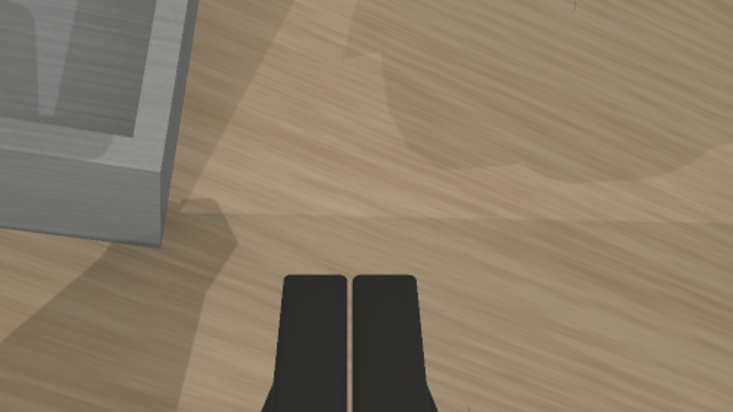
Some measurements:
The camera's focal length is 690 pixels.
Q1. Tell me how far into the scene the spot at pixel (318, 222) sits, measured from the camera. Give it in centimetres. Number only.
A1. 16.1

Q2. Are the camera and the spot at pixel (598, 318) separated by more than 8.5cm? (yes/no)
A2. Yes

Q3. Depth of the spot at pixel (624, 117) from the viewer (centimetres)? Number only.
A3. 19.4

Q4. Measure how far the spot at pixel (604, 191) and the spot at pixel (318, 222) are from each other. Give it in centimetres. Number only.
A4. 7.8

Q5. Which one is less deep in the scene, the spot at pixel (604, 191) or the spot at pixel (5, 274)?
A5. spot at pixel (5, 274)

Q6. Can you tell how far the spot at pixel (717, 149) is from the camera (centimetres)? Number only.
A6. 20.0

Q7. The spot at pixel (665, 332) — depth (centimetres)? Number only.
A7. 17.9

